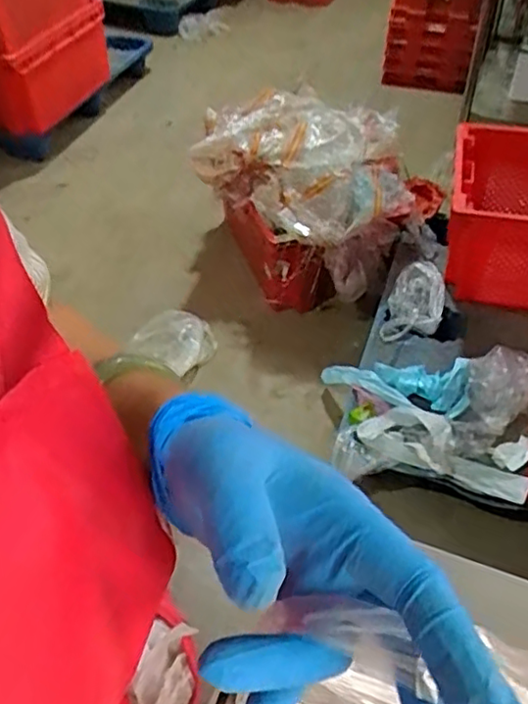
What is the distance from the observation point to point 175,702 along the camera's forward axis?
0.36 meters

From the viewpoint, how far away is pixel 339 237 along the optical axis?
61.09 inches

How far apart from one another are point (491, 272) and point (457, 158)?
328mm

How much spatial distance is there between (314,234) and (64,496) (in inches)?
55.30

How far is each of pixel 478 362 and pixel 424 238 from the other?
0.51m

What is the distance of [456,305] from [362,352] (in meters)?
0.30

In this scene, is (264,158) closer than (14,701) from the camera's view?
No

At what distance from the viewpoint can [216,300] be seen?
203.0cm

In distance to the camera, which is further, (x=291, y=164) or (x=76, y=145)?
(x=76, y=145)

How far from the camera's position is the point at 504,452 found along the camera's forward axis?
1.40 m

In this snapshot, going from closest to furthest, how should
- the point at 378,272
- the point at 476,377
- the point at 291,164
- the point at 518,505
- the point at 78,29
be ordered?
the point at 518,505 → the point at 476,377 → the point at 291,164 → the point at 378,272 → the point at 78,29

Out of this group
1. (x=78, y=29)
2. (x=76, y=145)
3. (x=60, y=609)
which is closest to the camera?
(x=60, y=609)

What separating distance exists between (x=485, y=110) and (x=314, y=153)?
3.614 feet

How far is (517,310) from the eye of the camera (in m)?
1.72

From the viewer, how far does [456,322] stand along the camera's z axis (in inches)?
68.56

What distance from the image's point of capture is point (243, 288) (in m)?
2.00

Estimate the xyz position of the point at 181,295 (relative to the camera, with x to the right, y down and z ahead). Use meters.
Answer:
(-0.278, -0.192, 2.113)

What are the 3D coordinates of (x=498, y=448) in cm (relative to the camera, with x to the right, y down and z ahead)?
(53.0, 22.0, 139.7)

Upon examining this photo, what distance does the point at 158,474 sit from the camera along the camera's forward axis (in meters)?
0.27

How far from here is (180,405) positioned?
0.27 meters

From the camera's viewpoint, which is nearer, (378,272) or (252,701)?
(252,701)

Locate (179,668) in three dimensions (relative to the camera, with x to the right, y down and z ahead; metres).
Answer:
(-0.051, 0.192, 0.374)

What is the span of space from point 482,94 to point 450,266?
100.5cm
